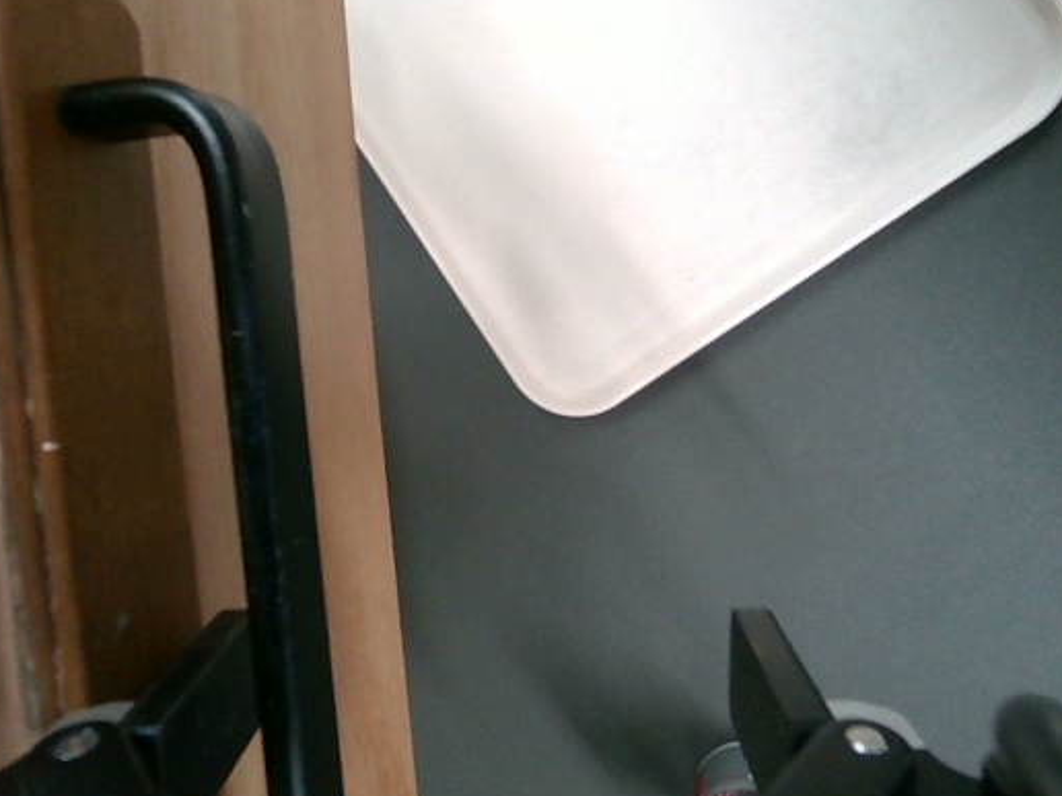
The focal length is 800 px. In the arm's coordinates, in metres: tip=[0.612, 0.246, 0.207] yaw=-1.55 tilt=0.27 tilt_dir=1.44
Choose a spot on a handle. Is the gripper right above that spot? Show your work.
Handle: pixel (124, 107)
Where the gripper would land: (650, 421)
Error right in the image ~ -0.052 m
Error up in the image ~ 0.097 m
Image right, in the arm's axes = (cos(yaw), sin(yaw)) = (cos(-1.55), sin(-1.55)) = (0.021, -1.000)
Image up, in the arm's axes = (-sin(yaw), cos(yaw)) = (1.000, 0.021)
Move = error right * image right + error up * image up = -0.052 * (0.021, -1.000) + 0.097 * (1.000, 0.021) = (0.096, 0.054) m
Goal = tip + move = (0.612, 0.246) + (0.096, 0.054) = (0.708, 0.300) m
Distance to move = sqrt(0.096**2 + 0.054**2) = 0.110 m
Lined up (within 0.02 m)? 0.110 >= 0.02, so no
